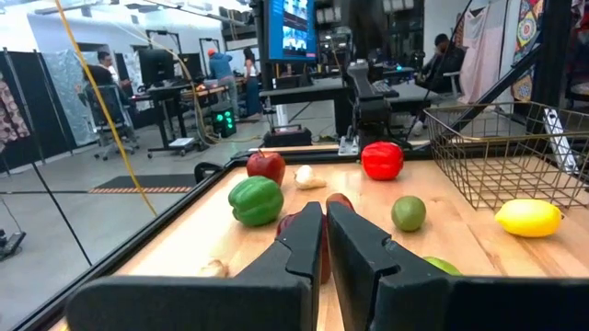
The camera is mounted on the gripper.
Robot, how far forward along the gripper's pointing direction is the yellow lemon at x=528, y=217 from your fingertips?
0.241 m
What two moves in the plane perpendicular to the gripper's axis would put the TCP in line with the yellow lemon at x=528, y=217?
Right: 0.289 m, down: 0.134 m
